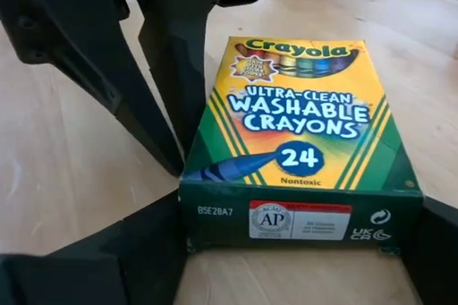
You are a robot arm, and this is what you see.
Is my end effector aligned on the yellow-green crayon box at x=300, y=117 inside 0.012 m?
1) No 2) Yes
Answer: 1)
